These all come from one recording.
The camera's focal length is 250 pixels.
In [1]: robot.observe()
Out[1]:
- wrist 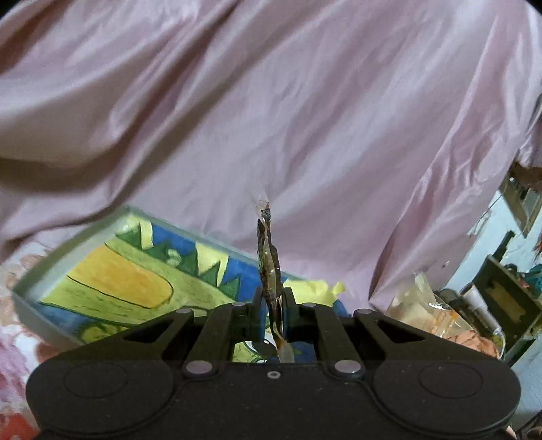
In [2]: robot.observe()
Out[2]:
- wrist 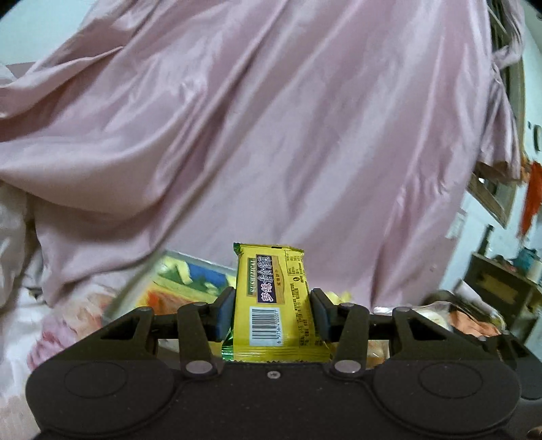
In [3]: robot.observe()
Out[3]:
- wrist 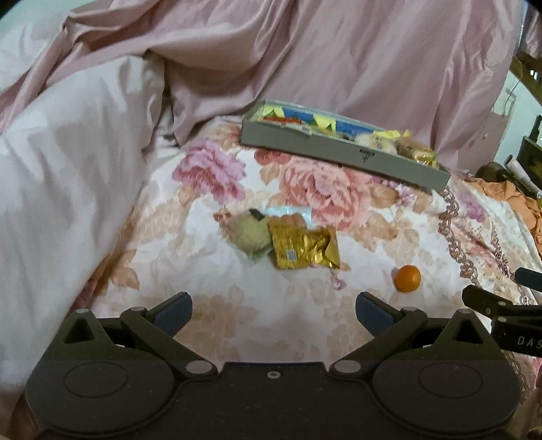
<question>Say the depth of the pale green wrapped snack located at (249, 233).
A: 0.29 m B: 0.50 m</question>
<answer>A</answer>
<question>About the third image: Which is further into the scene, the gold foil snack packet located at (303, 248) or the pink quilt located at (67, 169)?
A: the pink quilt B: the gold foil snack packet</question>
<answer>B</answer>
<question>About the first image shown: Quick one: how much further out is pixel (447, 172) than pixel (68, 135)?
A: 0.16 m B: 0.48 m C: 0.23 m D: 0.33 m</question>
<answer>D</answer>
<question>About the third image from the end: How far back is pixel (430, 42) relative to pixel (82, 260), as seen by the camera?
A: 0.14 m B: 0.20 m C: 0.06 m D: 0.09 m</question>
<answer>C</answer>
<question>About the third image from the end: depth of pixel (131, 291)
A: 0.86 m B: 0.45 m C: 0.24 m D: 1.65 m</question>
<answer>C</answer>
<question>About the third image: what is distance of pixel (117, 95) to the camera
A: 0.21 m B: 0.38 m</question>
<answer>A</answer>
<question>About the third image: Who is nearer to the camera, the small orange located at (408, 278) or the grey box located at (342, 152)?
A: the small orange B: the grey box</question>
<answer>A</answer>
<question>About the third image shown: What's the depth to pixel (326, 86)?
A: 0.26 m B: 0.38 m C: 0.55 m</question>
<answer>C</answer>
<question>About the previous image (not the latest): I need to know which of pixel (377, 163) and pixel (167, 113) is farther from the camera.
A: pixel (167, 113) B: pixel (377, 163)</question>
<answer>B</answer>
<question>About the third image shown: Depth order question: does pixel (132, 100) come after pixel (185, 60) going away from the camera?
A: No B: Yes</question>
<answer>A</answer>
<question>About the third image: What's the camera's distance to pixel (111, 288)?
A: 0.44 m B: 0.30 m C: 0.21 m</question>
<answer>C</answer>
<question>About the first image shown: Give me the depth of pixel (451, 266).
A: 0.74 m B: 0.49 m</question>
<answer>A</answer>
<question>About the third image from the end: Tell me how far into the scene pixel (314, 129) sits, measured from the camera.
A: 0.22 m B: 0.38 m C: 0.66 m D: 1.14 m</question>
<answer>B</answer>
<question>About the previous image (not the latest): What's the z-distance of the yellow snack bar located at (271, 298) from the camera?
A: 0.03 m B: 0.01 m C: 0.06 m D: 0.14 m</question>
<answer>D</answer>
